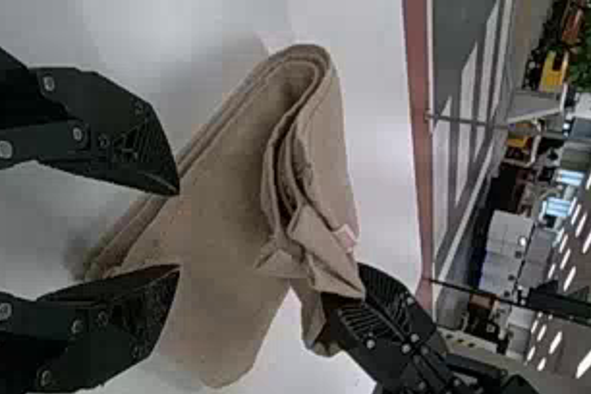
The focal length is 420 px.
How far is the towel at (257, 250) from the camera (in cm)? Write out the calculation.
Actual size ≈ 17.8 cm
Opposite edges: (165, 355), (345, 153)
Size in the image = √((345 - 165)² + (355 - 153)²) = 271 px
Distance = focal length · actual size / size in the image = 420 · 17.8 / 271 = 27.6 cm
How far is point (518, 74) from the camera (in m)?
7.40
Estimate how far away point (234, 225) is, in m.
0.29
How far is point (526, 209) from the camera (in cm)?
846.4
